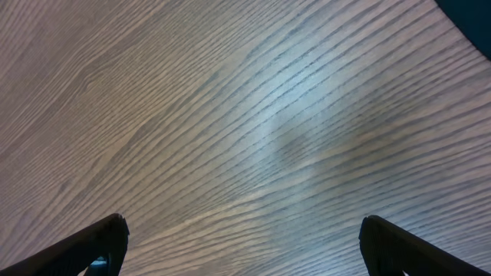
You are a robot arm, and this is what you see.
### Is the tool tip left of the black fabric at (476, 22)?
yes

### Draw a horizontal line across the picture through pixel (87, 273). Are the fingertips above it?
yes

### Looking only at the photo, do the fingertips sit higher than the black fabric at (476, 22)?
no

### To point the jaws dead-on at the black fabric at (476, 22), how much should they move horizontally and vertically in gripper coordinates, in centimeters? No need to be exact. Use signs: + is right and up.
[17, 7]

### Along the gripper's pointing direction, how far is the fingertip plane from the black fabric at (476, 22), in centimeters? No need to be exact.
13

